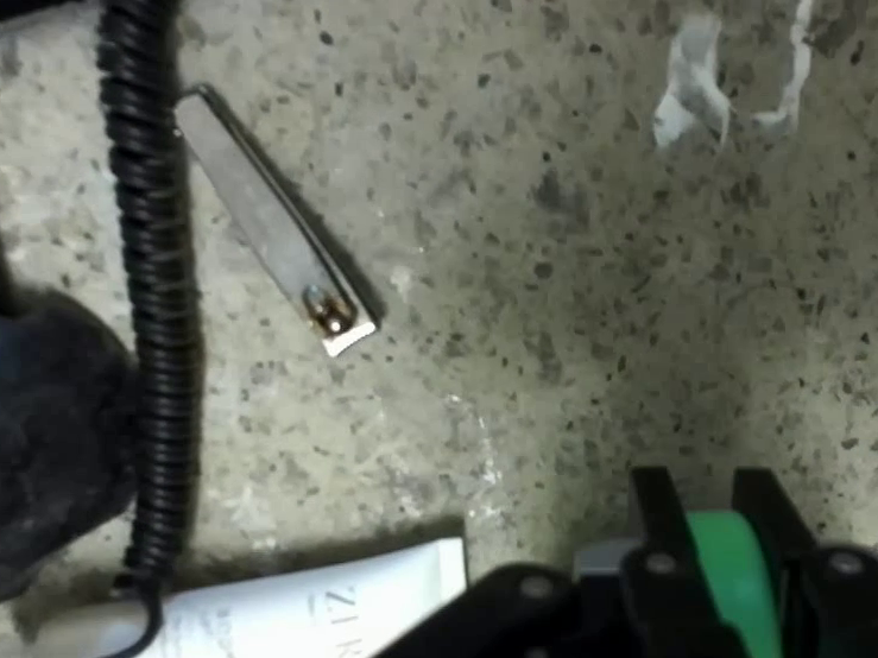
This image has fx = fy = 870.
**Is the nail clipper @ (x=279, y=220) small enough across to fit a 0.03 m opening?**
yes

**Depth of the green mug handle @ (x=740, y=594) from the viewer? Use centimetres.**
The depth is 14 cm.

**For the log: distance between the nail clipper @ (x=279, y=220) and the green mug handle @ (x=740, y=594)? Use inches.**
About 5 in apart.

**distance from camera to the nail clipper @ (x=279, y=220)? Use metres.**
0.18 m or so.

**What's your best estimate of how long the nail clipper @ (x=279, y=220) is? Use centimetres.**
Approximately 6 cm.

